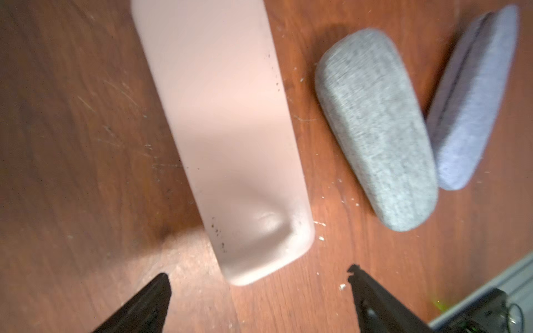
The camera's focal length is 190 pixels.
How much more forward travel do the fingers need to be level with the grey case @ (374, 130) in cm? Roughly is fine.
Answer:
About 7 centimetres, forward only.
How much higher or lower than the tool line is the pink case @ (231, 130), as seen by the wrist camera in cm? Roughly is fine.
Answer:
Nudge it 6 centimetres up.
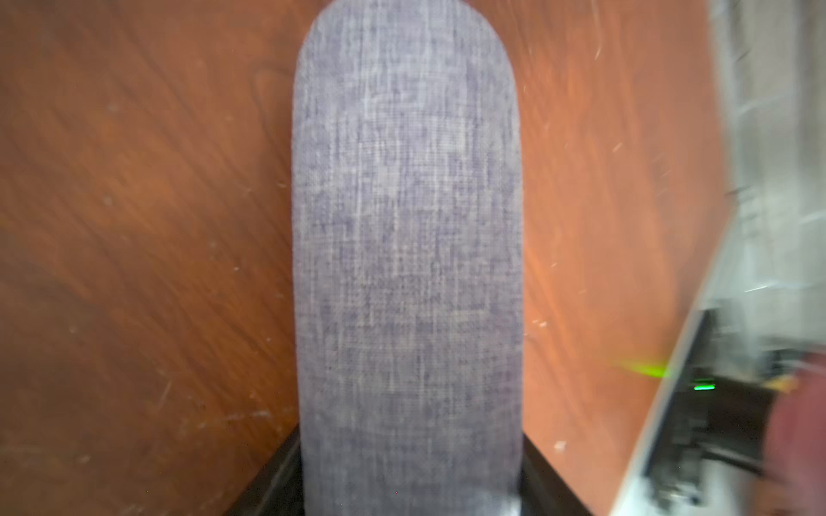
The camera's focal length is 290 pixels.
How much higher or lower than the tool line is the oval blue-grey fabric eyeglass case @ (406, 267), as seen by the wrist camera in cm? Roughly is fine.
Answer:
Nudge it 6 centimetres up.
